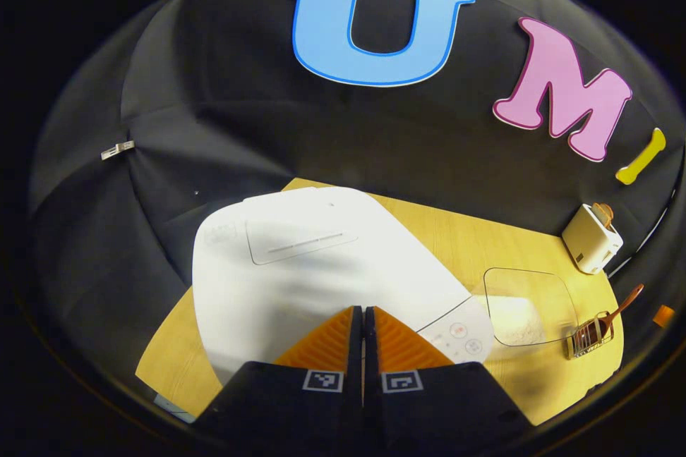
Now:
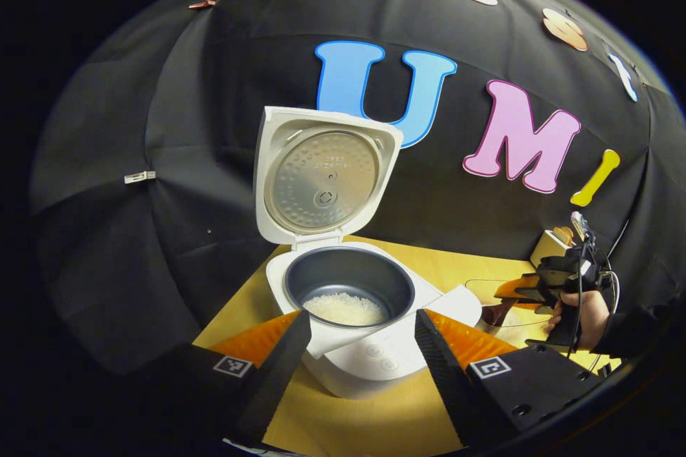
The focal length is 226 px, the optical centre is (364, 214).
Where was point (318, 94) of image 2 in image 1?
[294, 31]
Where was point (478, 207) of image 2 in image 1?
[510, 167]
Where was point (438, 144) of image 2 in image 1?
[459, 83]
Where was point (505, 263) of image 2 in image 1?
[534, 236]
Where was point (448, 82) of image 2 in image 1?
[465, 11]
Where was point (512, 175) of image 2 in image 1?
[555, 132]
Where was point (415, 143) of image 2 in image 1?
[426, 78]
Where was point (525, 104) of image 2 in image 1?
[570, 51]
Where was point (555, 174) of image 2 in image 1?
[605, 141]
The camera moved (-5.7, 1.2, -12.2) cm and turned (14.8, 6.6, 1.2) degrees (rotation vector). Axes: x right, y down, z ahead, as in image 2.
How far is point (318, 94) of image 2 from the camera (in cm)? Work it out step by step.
Match in image 1: (294, 31)
Lens distortion: too large to triangulate
Depth by eye ≈ 44.8 cm
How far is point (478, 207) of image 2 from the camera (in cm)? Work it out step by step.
Match in image 1: (510, 167)
Lens distortion: too large to triangulate
Depth by eye ≈ 60.7 cm
